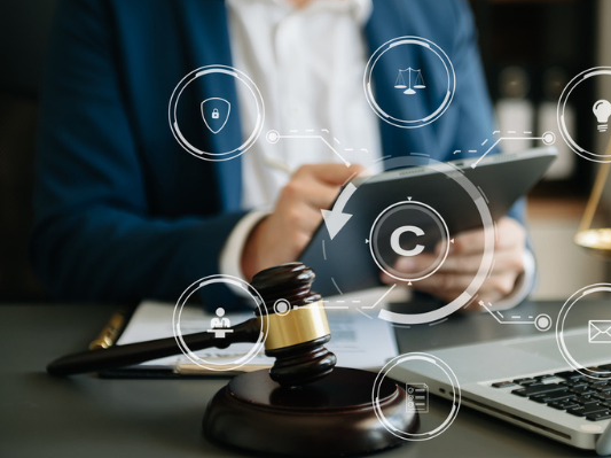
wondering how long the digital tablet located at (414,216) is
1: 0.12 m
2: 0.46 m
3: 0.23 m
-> 3
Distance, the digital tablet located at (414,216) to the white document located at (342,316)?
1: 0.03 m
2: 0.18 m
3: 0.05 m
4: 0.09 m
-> 2
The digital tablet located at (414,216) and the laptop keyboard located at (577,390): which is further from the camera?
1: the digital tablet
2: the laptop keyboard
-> 1
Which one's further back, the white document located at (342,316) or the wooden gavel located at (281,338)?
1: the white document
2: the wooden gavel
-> 1
